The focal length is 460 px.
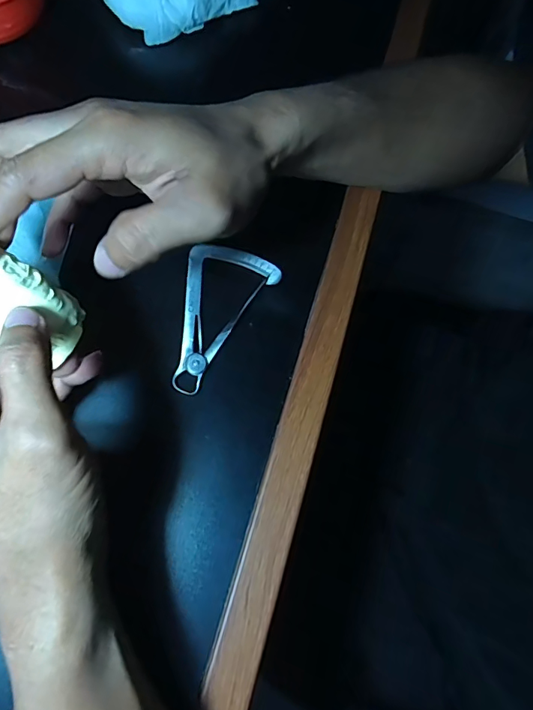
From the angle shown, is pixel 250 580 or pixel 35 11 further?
pixel 35 11

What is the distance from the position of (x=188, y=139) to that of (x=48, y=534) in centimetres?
16.6

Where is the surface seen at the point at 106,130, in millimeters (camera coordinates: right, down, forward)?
(-65, -92, 173)

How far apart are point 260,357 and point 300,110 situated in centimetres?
14.3

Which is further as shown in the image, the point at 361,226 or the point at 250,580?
the point at 361,226

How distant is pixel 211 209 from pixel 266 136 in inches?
2.28

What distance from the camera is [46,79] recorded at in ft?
1.139

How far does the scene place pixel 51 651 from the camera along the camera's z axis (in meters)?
0.169

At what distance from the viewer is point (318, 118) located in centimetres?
22.9

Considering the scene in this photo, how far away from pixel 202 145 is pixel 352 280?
6.03 inches

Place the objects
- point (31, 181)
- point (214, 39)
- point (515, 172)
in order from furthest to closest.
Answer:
point (214, 39) → point (515, 172) → point (31, 181)

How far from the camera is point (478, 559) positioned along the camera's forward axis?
0.361 meters

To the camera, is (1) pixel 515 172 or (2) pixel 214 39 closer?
(1) pixel 515 172

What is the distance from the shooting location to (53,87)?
1.159 ft

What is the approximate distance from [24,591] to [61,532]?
0.025 m

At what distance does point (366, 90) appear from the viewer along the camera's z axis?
24.7 cm

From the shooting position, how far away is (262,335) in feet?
0.958

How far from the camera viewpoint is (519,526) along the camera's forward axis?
0.333 metres

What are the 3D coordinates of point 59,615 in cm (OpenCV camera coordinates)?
(-7.7, 9.6, 17.3)

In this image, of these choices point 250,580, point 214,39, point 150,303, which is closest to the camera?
point 250,580

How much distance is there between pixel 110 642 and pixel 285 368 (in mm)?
165

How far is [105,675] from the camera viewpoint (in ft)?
0.596

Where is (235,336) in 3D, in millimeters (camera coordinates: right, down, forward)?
(-20, -13, 288)
